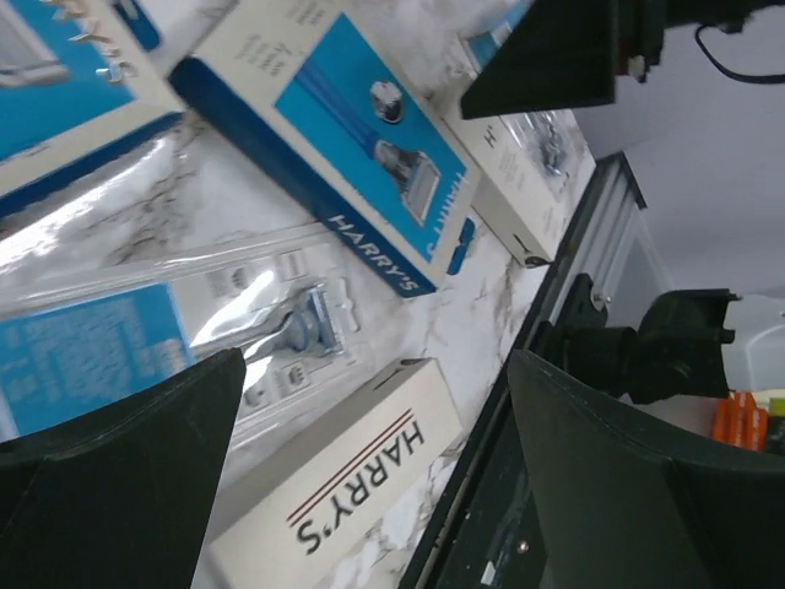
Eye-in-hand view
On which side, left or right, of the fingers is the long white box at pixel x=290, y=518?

left

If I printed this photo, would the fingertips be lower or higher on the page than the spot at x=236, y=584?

higher

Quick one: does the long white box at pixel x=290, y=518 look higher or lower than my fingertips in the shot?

lower

